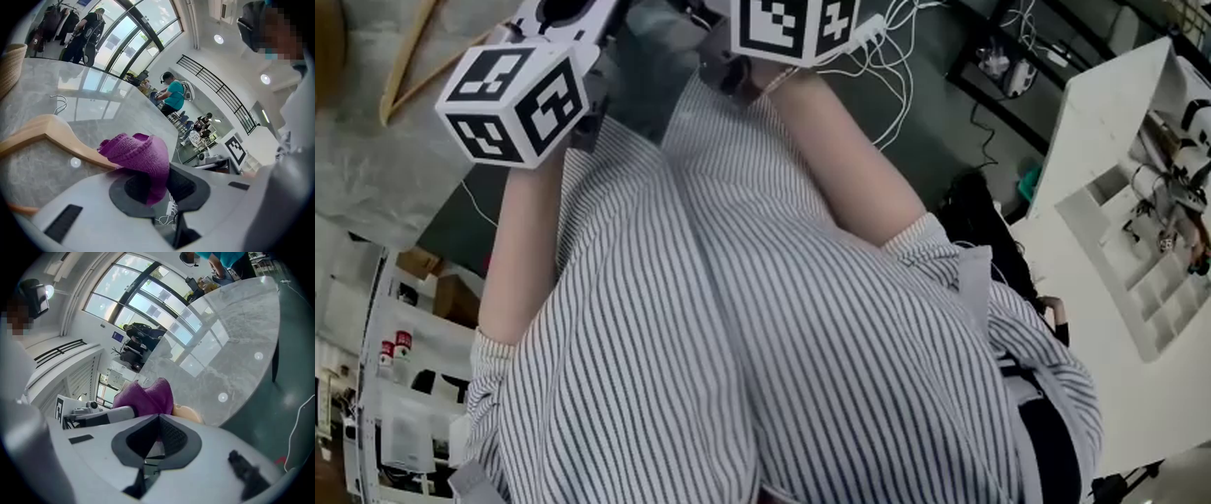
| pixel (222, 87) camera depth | 3.15 metres. |
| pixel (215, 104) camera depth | 3.38 metres. |
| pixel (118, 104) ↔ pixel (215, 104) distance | 4.71 metres. |
